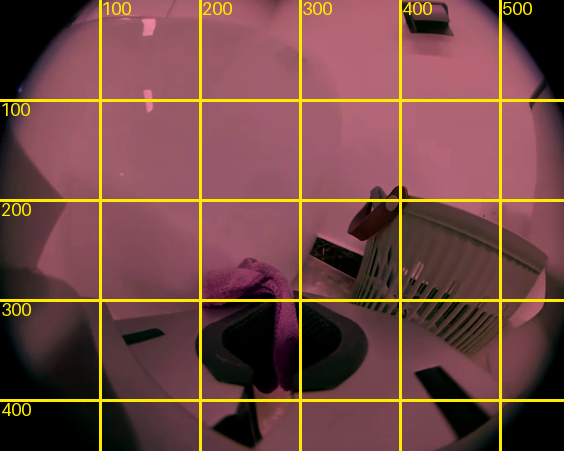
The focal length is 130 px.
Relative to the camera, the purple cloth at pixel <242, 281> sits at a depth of 9.4 cm.
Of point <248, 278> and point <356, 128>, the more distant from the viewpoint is point <356, 128>.
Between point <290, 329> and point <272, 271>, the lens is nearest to point <290, 329>.
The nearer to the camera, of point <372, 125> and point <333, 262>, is point <372, 125>.
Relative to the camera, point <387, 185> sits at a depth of 33.8 cm.
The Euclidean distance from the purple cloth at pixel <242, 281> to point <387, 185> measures 46.3 cm.
